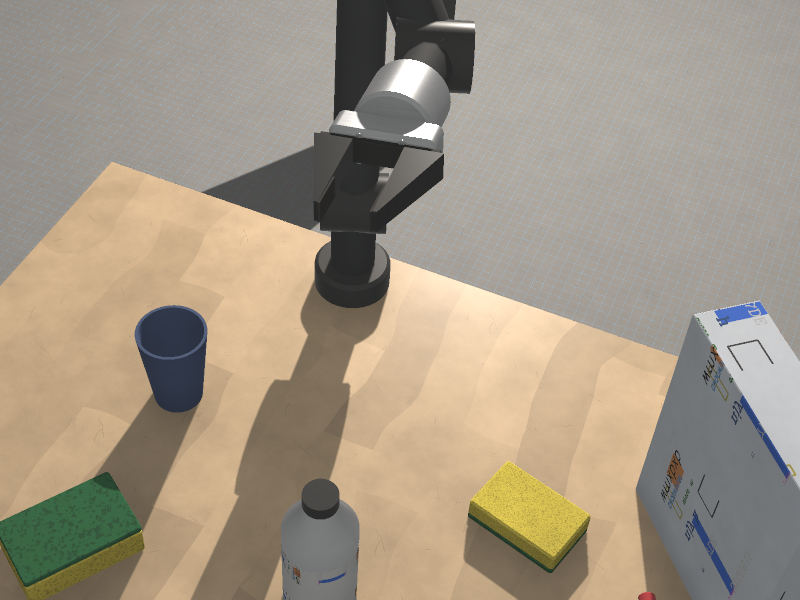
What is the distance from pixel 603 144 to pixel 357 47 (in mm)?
1597

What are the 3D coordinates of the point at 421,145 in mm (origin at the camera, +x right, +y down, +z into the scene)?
(16, -117, 970)

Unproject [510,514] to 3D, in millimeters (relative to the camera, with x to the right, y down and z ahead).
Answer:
(100, 195, 1167)

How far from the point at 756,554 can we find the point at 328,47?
2079mm

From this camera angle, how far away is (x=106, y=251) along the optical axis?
1.401 m

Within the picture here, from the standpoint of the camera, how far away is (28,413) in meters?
1.249

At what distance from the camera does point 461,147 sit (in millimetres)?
2683

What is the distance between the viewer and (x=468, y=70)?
3.539ft

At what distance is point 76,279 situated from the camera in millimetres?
1371

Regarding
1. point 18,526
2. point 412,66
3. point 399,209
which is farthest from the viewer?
point 18,526

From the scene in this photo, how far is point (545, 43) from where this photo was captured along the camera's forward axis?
2.942 meters

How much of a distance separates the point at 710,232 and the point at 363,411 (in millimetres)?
1454

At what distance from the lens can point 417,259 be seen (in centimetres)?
245.7

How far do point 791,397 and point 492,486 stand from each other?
1.019 ft

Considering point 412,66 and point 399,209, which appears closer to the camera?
point 399,209

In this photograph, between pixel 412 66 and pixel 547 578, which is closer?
pixel 412 66

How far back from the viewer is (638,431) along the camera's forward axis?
1.271 metres
